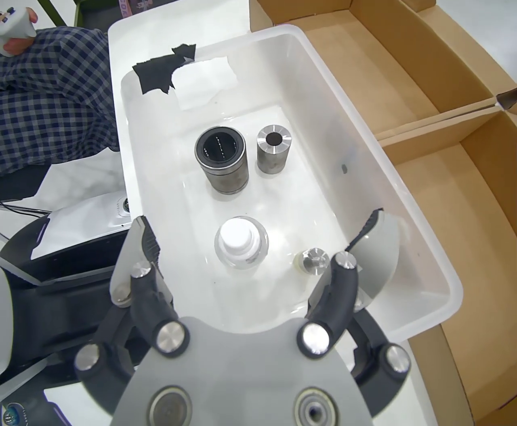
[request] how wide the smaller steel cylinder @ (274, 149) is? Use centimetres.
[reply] 3.6 centimetres
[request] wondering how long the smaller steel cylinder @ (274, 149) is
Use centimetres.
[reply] 5.9 centimetres
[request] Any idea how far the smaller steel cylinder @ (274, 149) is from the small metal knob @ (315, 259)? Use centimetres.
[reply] 12.1 centimetres
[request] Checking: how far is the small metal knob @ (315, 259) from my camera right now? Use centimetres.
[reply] 17.4 centimetres
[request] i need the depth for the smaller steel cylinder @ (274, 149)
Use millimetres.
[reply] 208 millimetres
